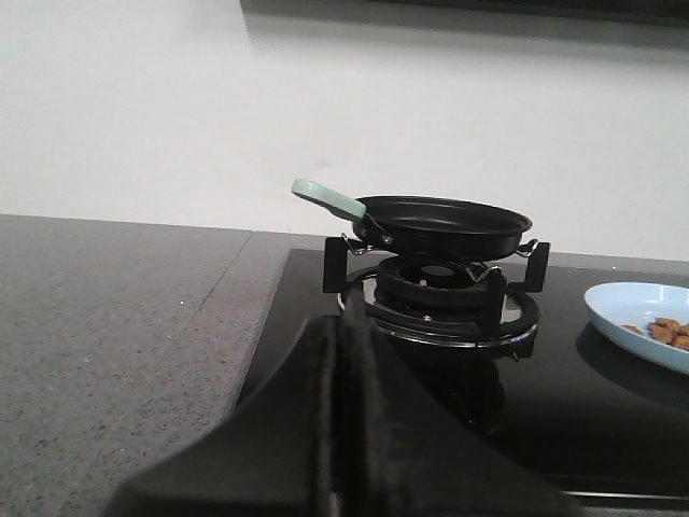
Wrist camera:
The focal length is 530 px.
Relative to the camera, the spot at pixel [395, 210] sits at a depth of 527 mm.
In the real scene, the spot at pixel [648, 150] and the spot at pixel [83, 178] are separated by 770 mm, point to point.
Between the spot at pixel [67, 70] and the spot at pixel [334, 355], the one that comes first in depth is the spot at pixel [334, 355].
